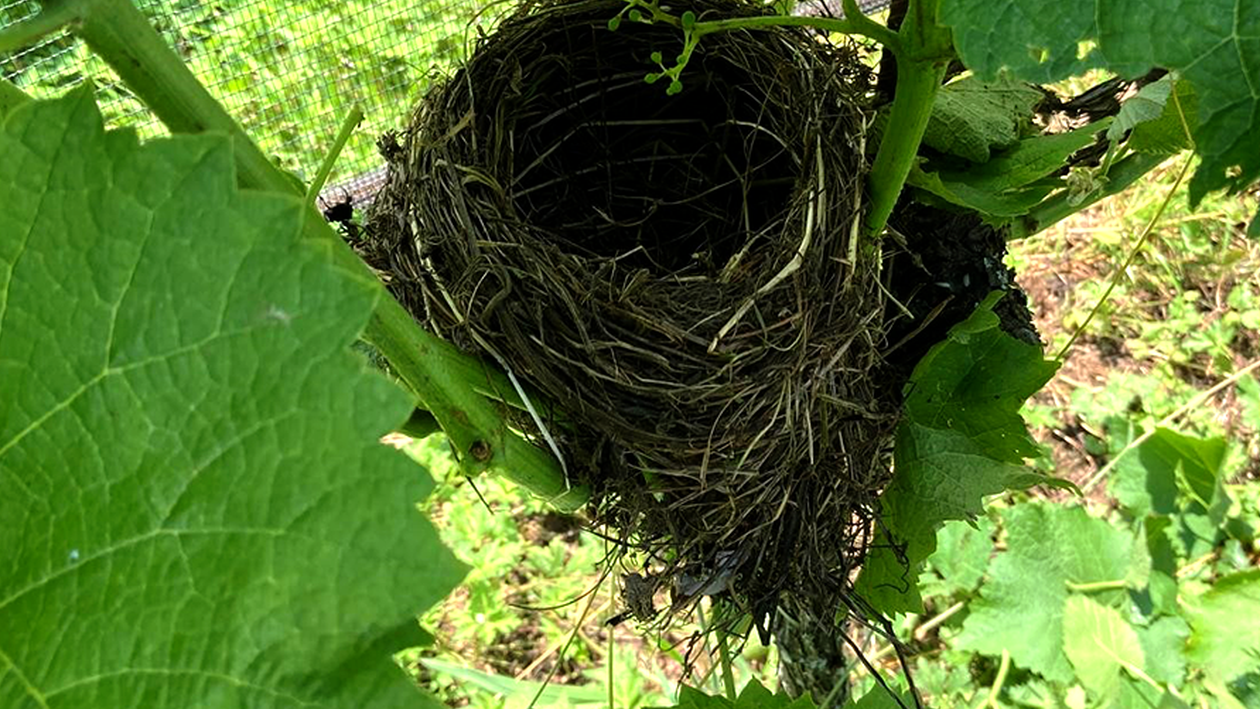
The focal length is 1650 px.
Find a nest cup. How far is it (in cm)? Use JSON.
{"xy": [663, 287], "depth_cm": 32.4}
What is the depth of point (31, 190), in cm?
22.0
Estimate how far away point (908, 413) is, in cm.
34.3
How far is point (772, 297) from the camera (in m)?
0.320
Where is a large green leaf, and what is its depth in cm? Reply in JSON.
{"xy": [952, 449], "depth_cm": 33.9}
